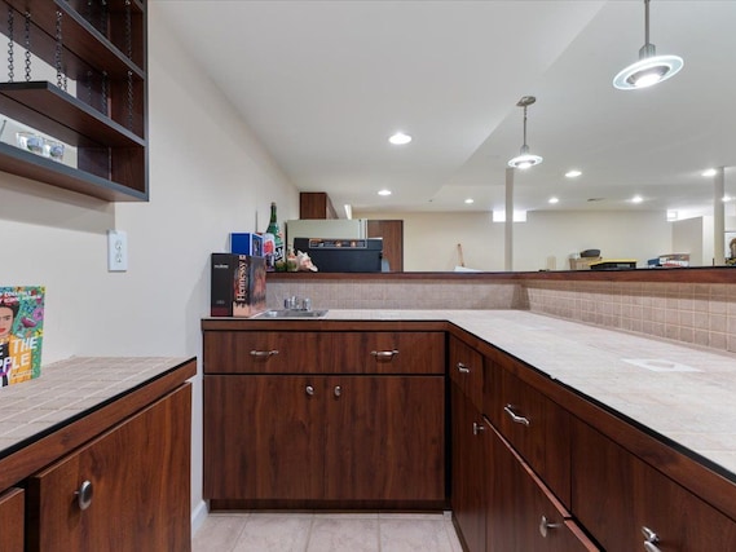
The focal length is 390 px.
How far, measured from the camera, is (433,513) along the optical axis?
179cm

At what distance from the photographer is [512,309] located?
89.0 inches

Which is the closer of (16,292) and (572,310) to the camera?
(16,292)

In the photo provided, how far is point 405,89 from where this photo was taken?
207 cm

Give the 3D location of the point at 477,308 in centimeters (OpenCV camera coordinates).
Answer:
(65, 19, 228)

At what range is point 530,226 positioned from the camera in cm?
853

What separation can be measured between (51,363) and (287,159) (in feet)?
8.80

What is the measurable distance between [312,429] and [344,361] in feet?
1.10

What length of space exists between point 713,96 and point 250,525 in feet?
13.1

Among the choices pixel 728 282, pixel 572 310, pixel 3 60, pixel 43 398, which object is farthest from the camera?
pixel 572 310

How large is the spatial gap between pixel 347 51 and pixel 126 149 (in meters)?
1.05

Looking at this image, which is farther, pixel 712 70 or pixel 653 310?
pixel 712 70

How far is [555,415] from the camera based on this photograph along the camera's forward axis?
0.79m

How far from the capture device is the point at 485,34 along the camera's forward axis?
1.59 metres

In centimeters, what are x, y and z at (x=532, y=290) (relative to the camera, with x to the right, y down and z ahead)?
(93, 8, 220)

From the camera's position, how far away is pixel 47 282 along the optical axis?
92 centimetres

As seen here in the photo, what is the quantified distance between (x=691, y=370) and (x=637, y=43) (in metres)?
2.06

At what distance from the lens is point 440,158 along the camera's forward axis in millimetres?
3449

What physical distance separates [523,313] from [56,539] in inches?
78.1

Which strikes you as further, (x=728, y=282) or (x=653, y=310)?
(x=653, y=310)

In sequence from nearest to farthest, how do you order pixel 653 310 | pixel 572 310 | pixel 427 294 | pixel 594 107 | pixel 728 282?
pixel 728 282, pixel 653 310, pixel 572 310, pixel 427 294, pixel 594 107

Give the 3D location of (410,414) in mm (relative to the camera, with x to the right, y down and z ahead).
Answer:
(189, 614, 1715)

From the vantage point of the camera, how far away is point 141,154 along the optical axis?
1103mm
